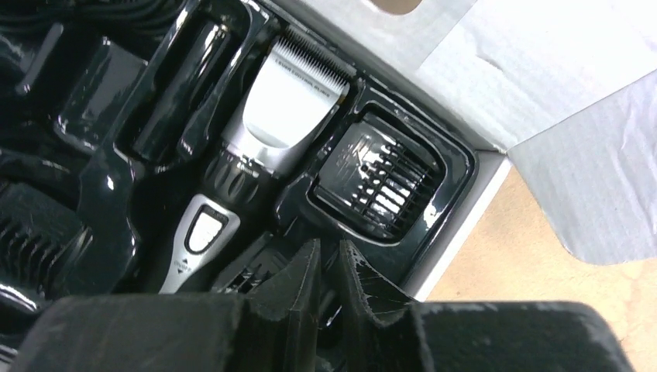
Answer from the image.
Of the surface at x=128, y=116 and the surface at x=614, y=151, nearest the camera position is the surface at x=614, y=151.
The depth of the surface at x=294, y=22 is 0.143 metres.
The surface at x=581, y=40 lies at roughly 0.104 metres from the camera.
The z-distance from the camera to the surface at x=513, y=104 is 0.130 metres.
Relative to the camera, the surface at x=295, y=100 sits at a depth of 0.156 metres.
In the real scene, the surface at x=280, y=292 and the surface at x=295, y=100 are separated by 0.098 metres, point to point.
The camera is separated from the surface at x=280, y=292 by 0.084 metres.
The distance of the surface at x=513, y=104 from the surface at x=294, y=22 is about 0.095 metres.
